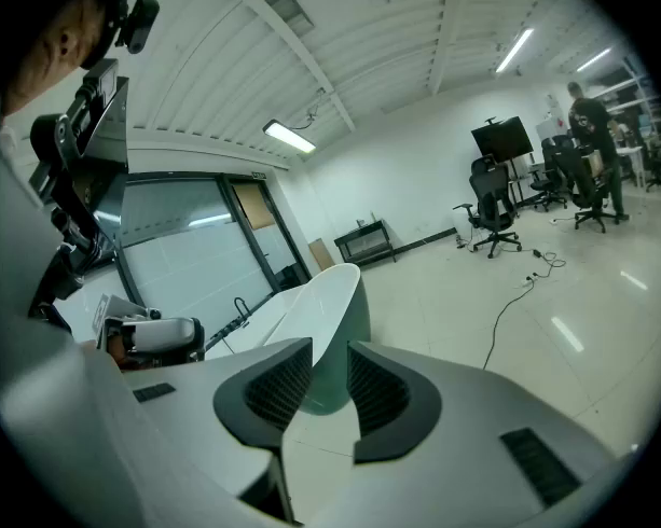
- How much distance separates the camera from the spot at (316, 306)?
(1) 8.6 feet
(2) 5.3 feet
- 2
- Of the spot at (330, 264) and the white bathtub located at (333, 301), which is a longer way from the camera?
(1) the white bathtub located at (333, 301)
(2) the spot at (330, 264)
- 2
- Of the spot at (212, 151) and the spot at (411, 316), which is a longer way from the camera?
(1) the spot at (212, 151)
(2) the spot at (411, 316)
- 1
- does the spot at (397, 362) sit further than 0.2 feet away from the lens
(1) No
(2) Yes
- 2
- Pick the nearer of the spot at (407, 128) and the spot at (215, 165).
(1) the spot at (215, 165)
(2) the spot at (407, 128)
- 1
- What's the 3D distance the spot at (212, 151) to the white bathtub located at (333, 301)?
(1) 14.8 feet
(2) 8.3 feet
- 2
